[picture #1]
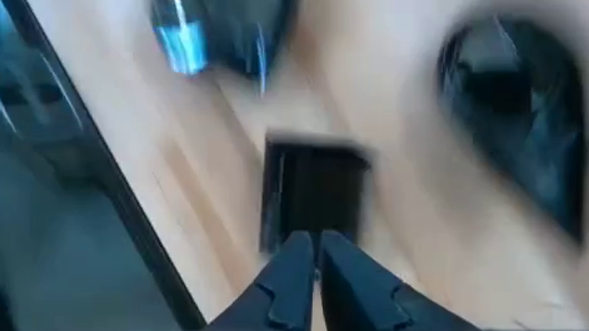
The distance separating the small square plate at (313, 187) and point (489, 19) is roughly 102 mm.
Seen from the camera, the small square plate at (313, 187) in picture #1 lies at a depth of 196 mm.
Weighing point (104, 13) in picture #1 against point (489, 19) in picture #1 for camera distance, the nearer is point (489, 19) in picture #1.
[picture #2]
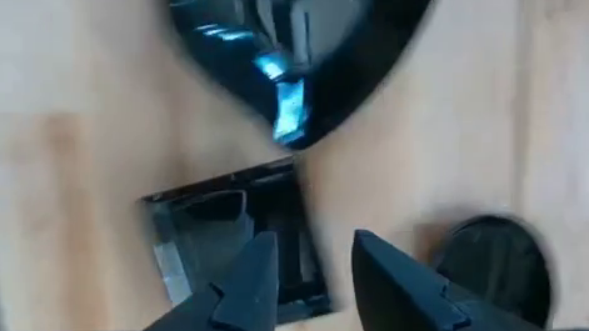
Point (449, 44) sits 152 mm from the camera.
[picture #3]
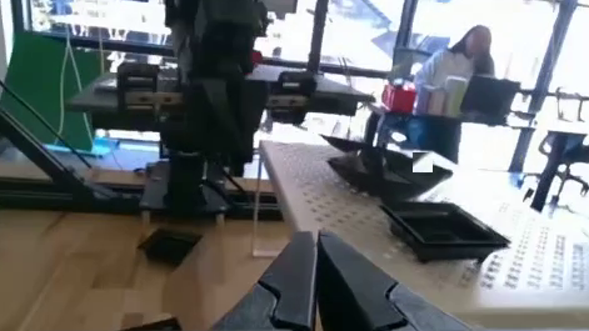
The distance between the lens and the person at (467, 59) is 2643 mm.
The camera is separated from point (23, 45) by 2839 mm.
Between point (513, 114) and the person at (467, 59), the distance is 504 mm.
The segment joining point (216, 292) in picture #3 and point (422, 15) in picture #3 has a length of 3508 mm.
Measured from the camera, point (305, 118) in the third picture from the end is 201 mm away.
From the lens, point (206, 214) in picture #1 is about 235 mm away.
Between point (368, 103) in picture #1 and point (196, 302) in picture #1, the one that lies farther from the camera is point (196, 302) in picture #1.
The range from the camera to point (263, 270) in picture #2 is 78 mm.
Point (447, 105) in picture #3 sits 2311 mm from the camera.
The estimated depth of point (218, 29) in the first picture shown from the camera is 191 mm.
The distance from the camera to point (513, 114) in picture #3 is 2751 mm.
